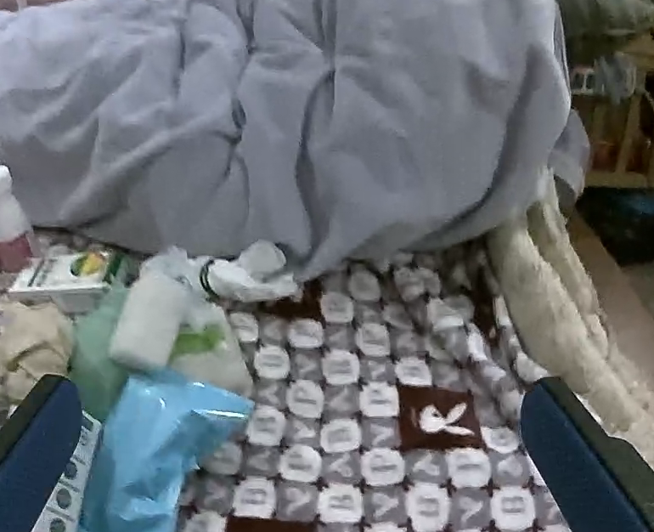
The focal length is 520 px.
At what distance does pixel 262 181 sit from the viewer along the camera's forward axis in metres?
0.385

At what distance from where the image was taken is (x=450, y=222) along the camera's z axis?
15.36 inches

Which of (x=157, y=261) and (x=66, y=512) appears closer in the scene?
(x=66, y=512)

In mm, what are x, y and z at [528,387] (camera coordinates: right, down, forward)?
(128, 77, 309)

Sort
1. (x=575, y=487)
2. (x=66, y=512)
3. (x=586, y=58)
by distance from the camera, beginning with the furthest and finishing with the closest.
(x=586, y=58)
(x=66, y=512)
(x=575, y=487)

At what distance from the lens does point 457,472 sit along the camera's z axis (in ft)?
0.897

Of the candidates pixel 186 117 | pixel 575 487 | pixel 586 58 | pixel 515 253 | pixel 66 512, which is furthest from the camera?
pixel 586 58

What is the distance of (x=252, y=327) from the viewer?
0.384 m

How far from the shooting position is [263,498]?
274 mm

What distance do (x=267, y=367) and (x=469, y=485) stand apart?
0.159m

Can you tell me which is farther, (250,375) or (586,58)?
(586,58)

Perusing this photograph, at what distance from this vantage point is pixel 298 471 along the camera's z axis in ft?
0.944

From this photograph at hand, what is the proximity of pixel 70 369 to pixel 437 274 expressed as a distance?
283 mm

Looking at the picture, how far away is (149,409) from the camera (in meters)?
0.275

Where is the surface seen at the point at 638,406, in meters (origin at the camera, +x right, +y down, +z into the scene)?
(0.182, 0.084, 0.260)

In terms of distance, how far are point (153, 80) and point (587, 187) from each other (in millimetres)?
1015

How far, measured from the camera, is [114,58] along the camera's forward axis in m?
0.418

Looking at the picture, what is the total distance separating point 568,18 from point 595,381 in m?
0.316

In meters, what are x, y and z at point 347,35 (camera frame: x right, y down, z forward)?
(0.017, -0.171, 0.363)

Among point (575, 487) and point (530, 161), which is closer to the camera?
point (575, 487)

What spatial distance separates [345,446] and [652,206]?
108.6 cm

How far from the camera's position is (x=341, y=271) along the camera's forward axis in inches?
16.60

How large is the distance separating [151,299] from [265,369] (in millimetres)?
93
